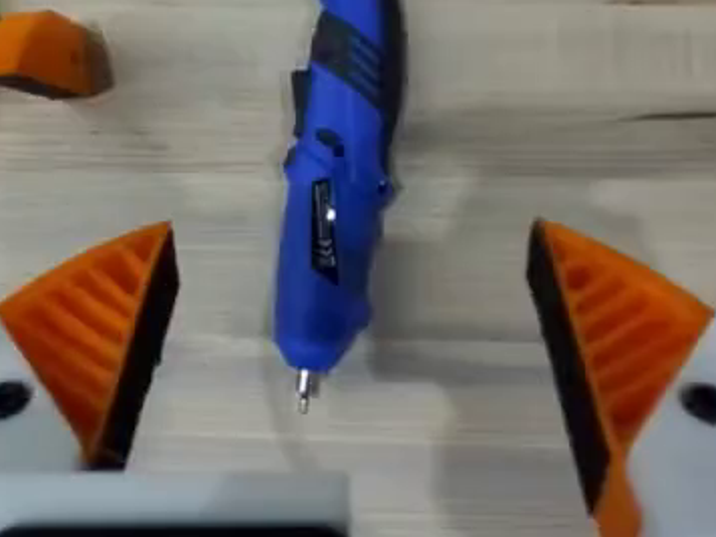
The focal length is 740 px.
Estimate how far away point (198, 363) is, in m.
0.403
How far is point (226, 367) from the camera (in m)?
0.402
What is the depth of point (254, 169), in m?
0.398
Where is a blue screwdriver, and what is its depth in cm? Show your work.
Position in the image: (338, 153)
Edge pixels: (287, 183), (393, 195)
Apparent span = sqrt((393 - 287)^2 + (195 - 183)^2) = 107 px
Real span: about 5.3 cm
Depth = focal length * real span / apparent span = 740 * 5.3 / 107 = 36.7 cm
